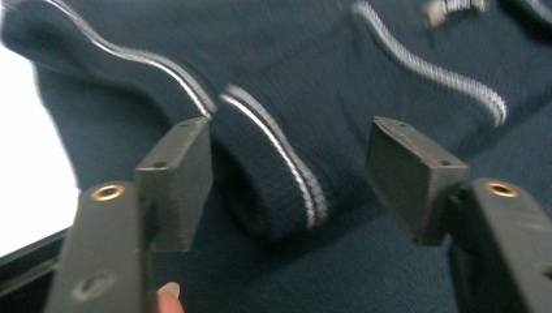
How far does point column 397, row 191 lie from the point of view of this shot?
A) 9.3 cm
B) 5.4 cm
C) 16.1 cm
A)
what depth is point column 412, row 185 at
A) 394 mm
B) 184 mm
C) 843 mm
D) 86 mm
D)
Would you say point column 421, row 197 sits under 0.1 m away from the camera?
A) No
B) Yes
B)
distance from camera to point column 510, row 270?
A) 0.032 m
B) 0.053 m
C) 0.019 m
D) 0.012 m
B)
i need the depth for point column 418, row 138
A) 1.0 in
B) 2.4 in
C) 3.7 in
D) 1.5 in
C)
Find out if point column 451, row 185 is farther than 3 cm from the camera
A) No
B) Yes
B)
